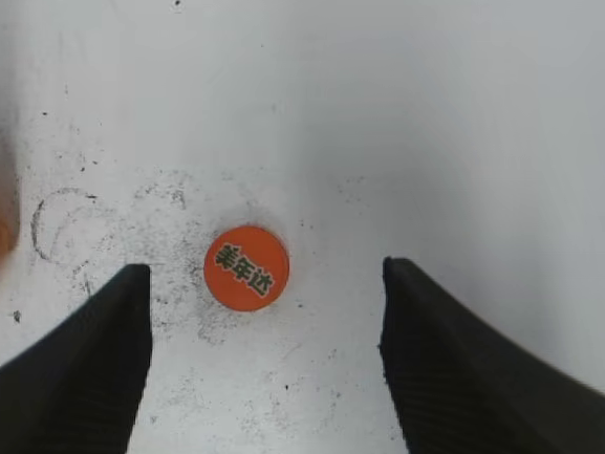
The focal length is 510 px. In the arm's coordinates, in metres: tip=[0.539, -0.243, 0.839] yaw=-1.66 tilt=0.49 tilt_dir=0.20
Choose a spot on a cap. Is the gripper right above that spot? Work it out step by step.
Cap: pixel (246, 267)
Where the gripper would land: (288, 276)
Offset right in the image ≈ -0.013 m
Offset up in the image ≈ 0.004 m
Image right, in the arm's axes = (cos(yaw), sin(yaw)) = (cos(-1.66), sin(-1.66)) = (-0.089, -0.996)
Image up, in the arm's axes = (-sin(yaw), cos(yaw)) = (0.996, -0.089)
Move = offset right × image right + offset up × image up = -0.013 × (-0.089, -0.996) + 0.004 × (0.996, -0.089) = (0.005, 0.013) m
New position = tip + move = (0.539, -0.243) + (0.005, 0.013) = (0.544, -0.230) m
Distance to move = √(0.005² + 0.013²) = 0.014 m
Lined up (within 0.02 m)? 0.014 < 0.02, so yes
